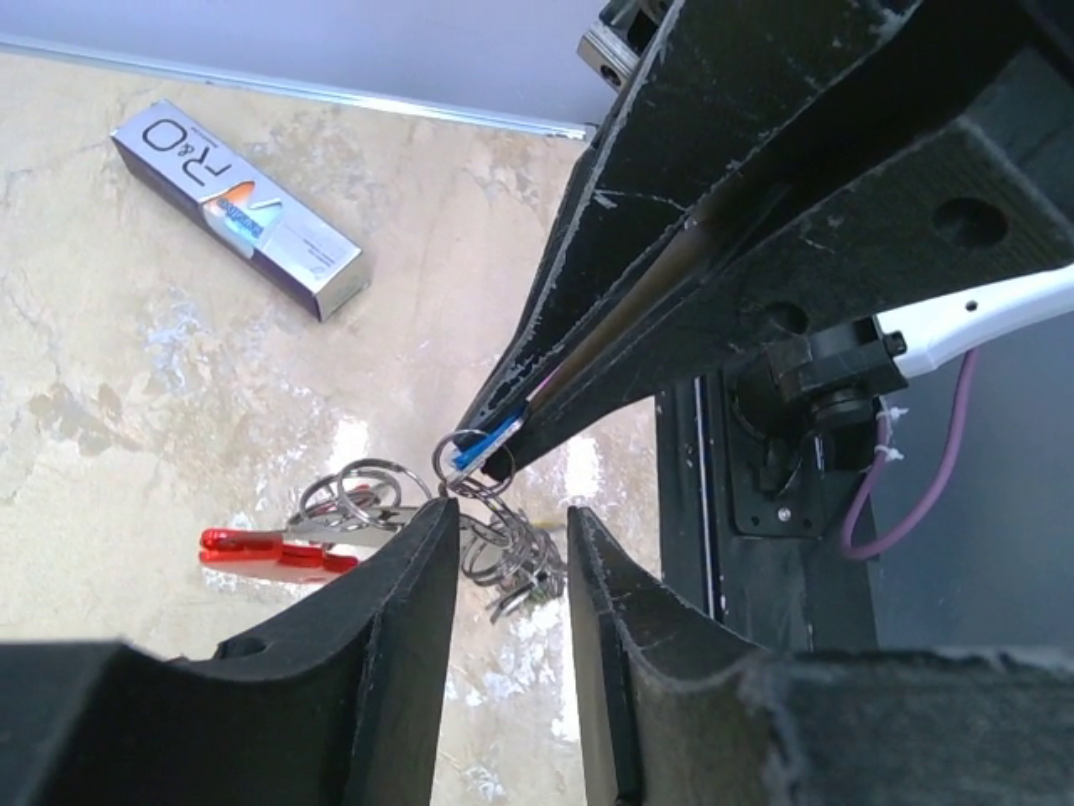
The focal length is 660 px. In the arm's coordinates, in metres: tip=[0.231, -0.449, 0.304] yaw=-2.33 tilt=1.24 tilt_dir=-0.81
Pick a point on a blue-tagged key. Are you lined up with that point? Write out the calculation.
Blue-tagged key: pixel (489, 444)
Where the gripper would land, going straight down: (462, 620)
Error right in the image ≈ -0.007 m, ignoring height (the point only appears right of the landing spot because of the viewpoint)
Error up in the image ≈ 0.013 m
Image right, in the arm's axes = (cos(yaw), sin(yaw)) = (cos(-2.33), sin(-2.33)) = (-0.688, -0.725)
Image up, in the arm's axes = (-sin(yaw), cos(yaw)) = (0.725, -0.688)
Move = error right × image right + error up × image up = -0.007 × (-0.688, -0.725) + 0.013 × (0.725, -0.688) = (0.014, -0.004) m
Goal = tip + move = (0.231, -0.449) + (0.014, -0.004) = (0.245, -0.453) m
Distance to move = √(0.014² + (-0.004)²) = 0.015 m
Lined up (within 0.02 m)? 0.015 < 0.02, so yes
